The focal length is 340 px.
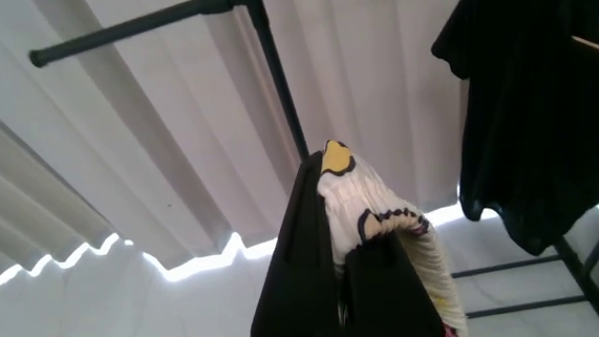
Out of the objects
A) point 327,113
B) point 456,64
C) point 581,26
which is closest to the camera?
point 581,26

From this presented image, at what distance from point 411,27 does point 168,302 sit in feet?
4.564

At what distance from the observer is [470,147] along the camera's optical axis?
0.902m

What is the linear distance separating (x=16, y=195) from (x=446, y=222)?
1.786 metres

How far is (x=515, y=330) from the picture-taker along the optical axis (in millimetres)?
1078

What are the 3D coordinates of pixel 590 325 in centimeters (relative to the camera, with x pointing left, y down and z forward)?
(-87.9, 47.7, 103.6)

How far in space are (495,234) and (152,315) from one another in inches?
55.61

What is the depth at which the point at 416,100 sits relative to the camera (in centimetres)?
111.4

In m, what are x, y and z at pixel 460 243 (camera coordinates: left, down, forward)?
(-0.612, 0.284, 1.308)

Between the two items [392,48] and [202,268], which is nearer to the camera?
[392,48]

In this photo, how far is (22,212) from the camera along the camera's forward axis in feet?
4.908

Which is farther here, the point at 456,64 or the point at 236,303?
the point at 236,303

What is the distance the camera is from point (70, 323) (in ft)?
4.874

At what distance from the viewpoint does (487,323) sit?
3.645 ft

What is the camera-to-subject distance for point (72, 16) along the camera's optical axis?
2.659ft

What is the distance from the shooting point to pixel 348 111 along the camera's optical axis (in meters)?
1.159

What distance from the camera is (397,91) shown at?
1094mm

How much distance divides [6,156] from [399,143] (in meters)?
1.456

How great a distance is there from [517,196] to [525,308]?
0.550 m

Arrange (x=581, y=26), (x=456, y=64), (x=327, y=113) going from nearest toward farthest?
1. (x=581, y=26)
2. (x=456, y=64)
3. (x=327, y=113)

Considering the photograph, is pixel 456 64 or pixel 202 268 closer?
pixel 456 64

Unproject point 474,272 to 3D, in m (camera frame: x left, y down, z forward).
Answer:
(-0.626, 0.372, 1.223)

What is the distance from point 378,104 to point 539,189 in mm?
537
